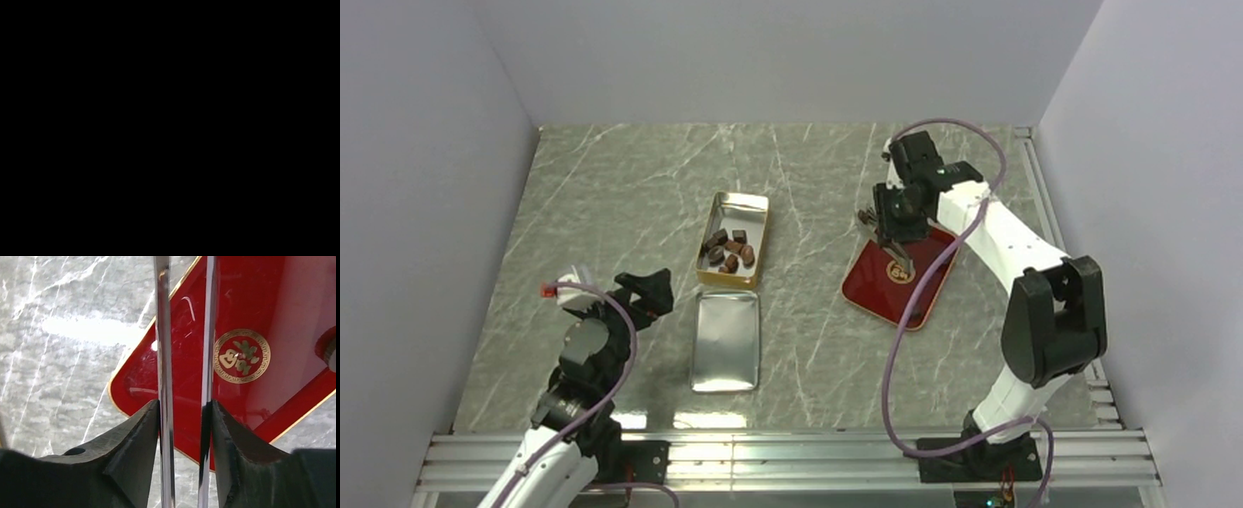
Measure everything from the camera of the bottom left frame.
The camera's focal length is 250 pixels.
How much reach is still needed along the approach axis to get level with the red tray seen at (303, 294), in centimeters? Roughly is fine. Return JSON. -> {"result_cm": 11}
how much do we shift the wrist sideways to center the fingers on the red tray seen at (303, 294)
[centimeters] Roughly is fine. Return JSON. Positive means right. -> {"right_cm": 10}
